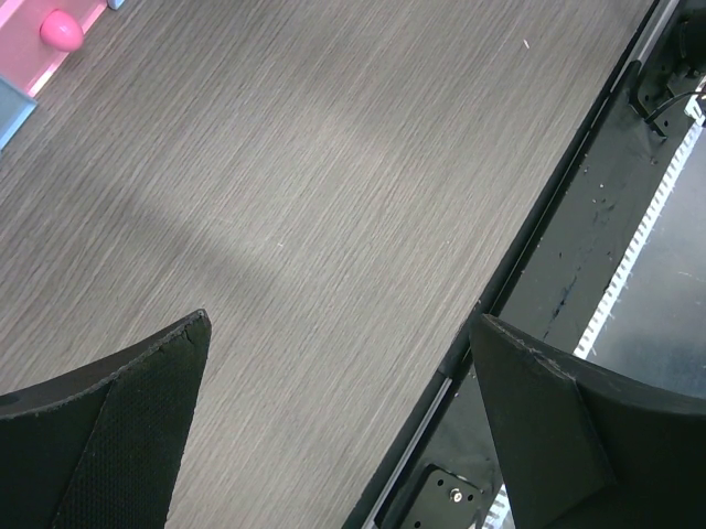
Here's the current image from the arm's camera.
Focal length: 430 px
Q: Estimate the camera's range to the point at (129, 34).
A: Looks like 26.3 centimetres.
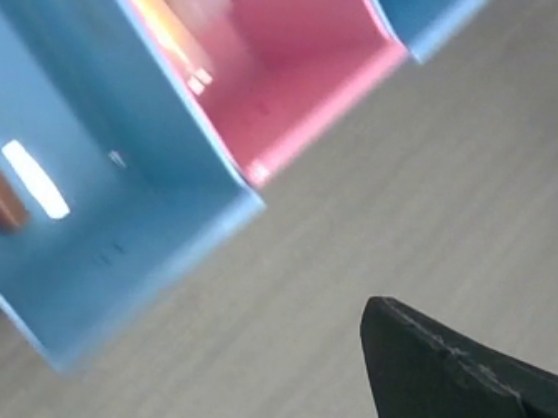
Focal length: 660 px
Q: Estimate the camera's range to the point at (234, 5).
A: Looks like 26.2 centimetres.
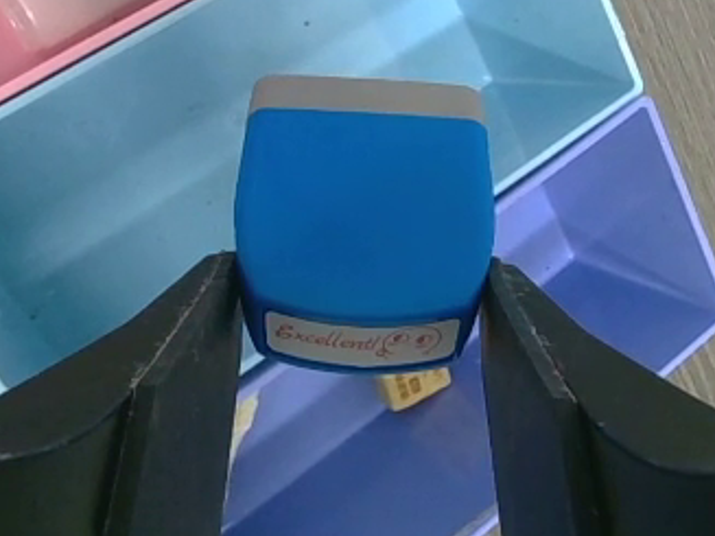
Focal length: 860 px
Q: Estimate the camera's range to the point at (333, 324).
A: Looks like 12.9 centimetres.
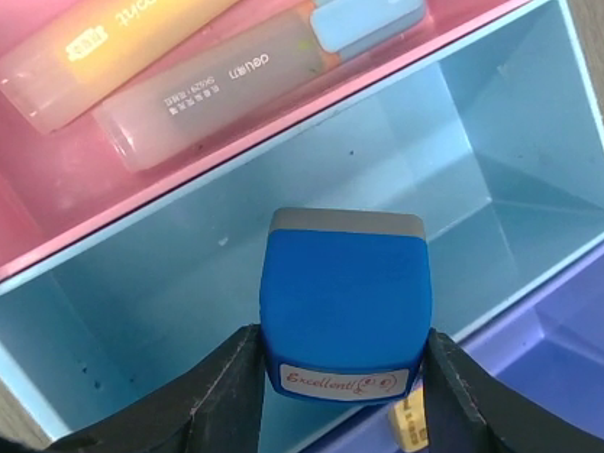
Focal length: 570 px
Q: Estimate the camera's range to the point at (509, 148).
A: Looks like 20.5 centimetres.
